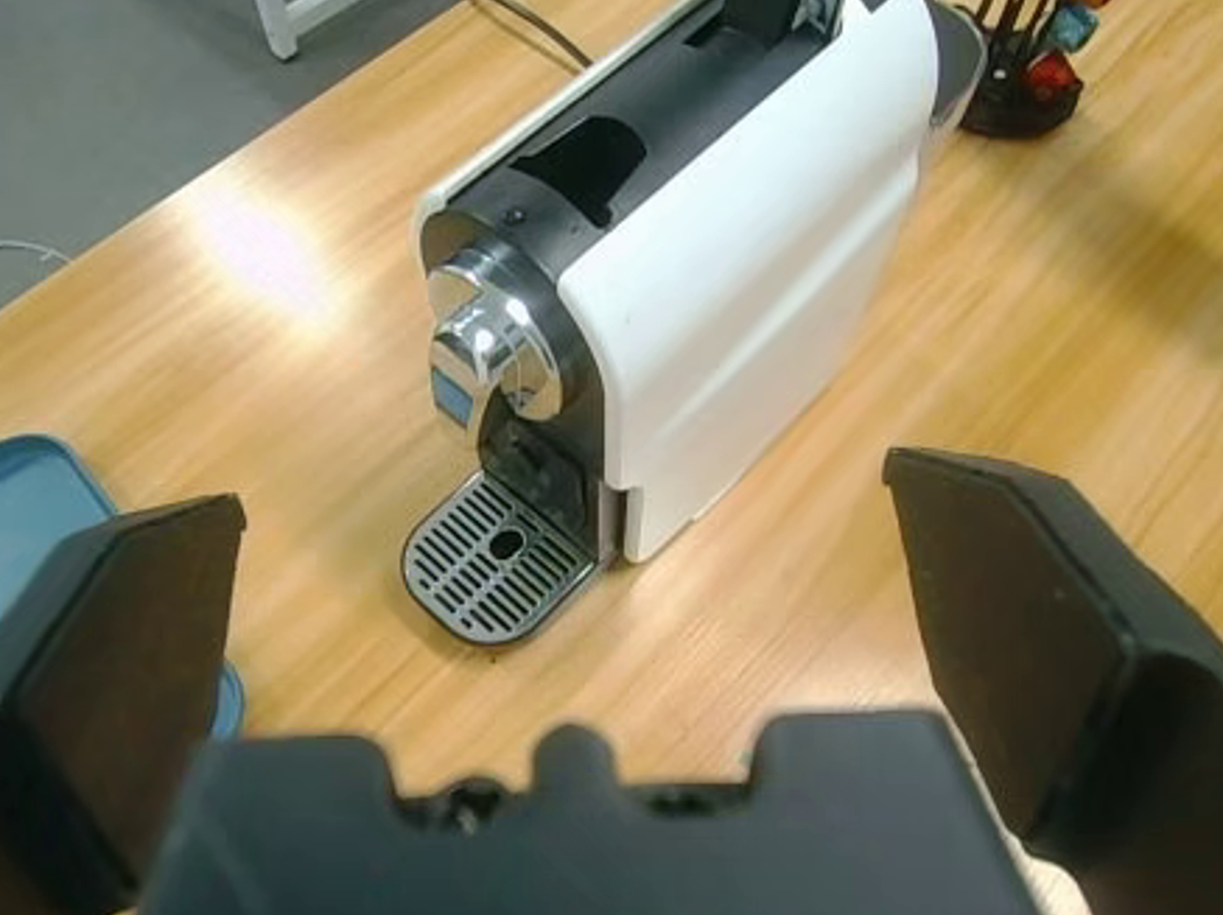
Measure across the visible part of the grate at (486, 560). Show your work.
Physical size ≈ 8.1 cm
Edges: (435, 509), (544, 618)
Size in pixels = sqrt((544 - 435)^2 + (618 - 509)^2) = 154 px
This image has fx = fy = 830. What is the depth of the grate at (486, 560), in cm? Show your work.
Distance from the camera = focal length * physical size / size in pixels = 830 * 8.1 / 154 = 43.7 cm
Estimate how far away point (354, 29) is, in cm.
179.8
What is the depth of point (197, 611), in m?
0.11
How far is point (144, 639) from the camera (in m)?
0.10
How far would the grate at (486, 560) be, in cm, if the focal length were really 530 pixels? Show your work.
Distance from the camera = focal length * physical size / size in pixels = 530 * 8.1 / 154 = 27.9 cm
